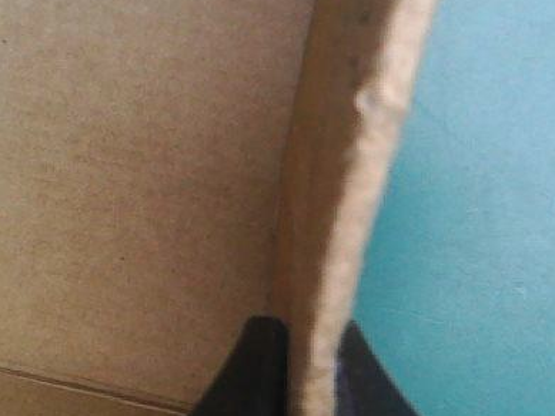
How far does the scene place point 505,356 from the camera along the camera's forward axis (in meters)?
0.22

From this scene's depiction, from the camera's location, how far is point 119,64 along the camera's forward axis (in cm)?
18.8

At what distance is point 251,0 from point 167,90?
3.3 cm

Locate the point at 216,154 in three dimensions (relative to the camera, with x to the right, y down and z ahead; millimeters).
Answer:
(-17, -14, 190)

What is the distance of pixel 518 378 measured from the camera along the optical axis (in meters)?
0.22

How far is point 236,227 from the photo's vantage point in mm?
192

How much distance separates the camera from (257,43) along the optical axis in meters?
0.18

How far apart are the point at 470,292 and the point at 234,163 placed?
0.08 m

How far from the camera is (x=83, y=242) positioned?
0.644ft

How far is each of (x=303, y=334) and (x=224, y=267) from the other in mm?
86

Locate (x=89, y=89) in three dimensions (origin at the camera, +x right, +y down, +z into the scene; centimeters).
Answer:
(-5.0, -3.2, 19.0)

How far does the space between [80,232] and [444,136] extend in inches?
4.26

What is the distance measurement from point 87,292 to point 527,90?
0.14 metres

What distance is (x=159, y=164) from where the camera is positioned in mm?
191

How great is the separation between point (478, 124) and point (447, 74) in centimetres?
1.7

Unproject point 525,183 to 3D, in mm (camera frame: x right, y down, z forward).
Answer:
(74, -7, 208)

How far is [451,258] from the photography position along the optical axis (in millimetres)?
213

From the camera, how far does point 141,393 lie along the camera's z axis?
201 mm
